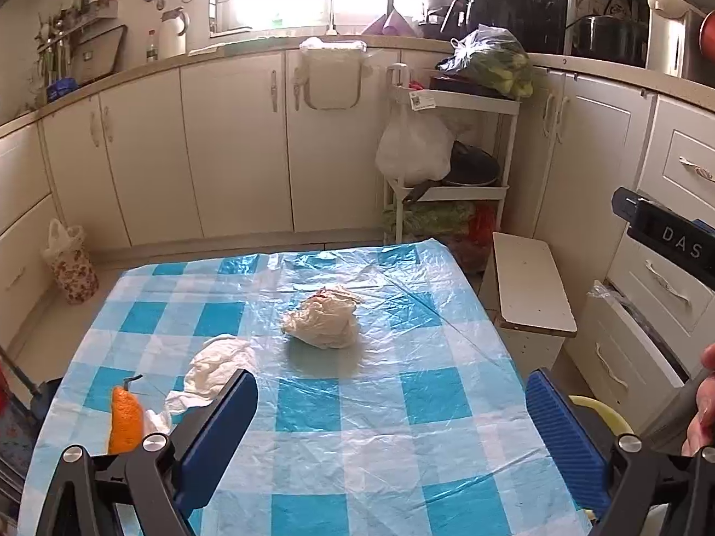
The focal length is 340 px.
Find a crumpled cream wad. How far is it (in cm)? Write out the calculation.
Pixel: (322, 325)
Edge pixels: (317, 347), (323, 287)
Span in pixels = √((323 − 317)² + (347 − 287)²) = 60 px
Physical span ≈ 6.0 cm
Depth = focal length × physical span / span in pixels = 340 × 6.0 / 60 = 34.0 cm
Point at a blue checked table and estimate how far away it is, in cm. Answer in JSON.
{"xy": [349, 470], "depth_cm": 22.4}
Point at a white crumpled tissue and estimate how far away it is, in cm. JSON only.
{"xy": [214, 369], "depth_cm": 27.7}
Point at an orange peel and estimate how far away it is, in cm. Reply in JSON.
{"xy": [125, 418], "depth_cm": 19.9}
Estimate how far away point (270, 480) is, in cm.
20.9
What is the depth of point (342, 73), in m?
0.819
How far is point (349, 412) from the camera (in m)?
0.269
